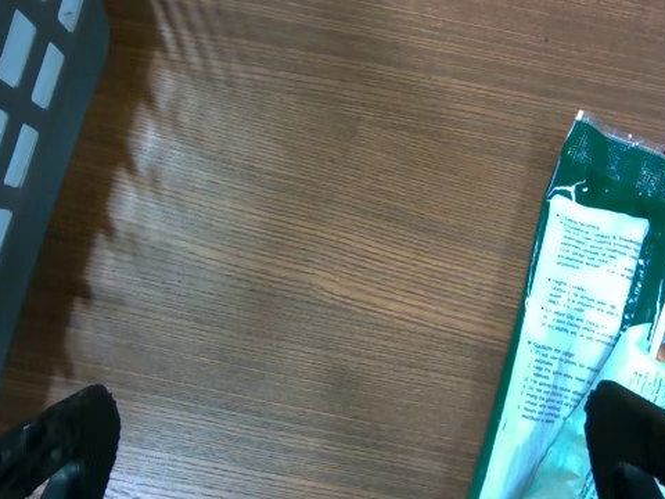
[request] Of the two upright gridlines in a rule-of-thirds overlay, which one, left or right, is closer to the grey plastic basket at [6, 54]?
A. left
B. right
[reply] A
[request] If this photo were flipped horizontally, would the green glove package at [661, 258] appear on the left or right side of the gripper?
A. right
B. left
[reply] B
